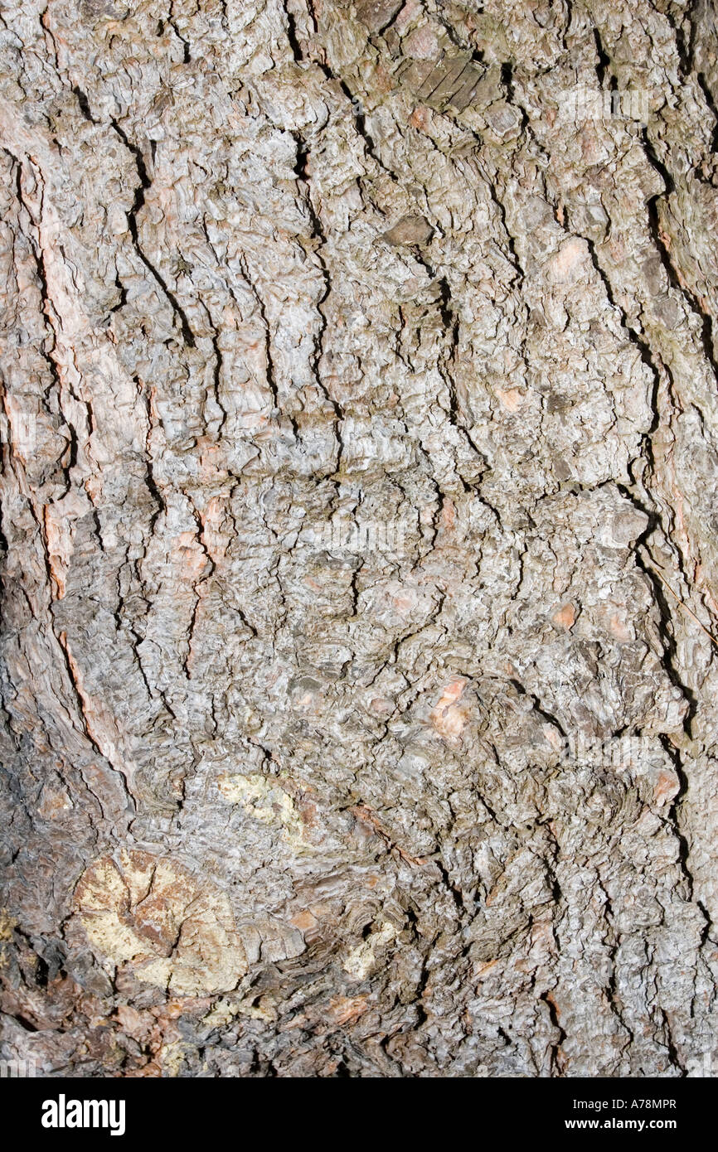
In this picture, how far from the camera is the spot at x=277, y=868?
Somewhere near 50.9 cm.
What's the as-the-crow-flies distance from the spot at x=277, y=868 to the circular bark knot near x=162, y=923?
I get 6.3 cm.
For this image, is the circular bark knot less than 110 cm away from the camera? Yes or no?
Yes.
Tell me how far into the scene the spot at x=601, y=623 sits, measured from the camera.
About 49.7 cm.
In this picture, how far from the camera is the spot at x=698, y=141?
50.8 cm, roughly.
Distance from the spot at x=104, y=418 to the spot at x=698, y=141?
30.9 cm or so.
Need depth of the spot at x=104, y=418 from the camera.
50.4 cm or so.
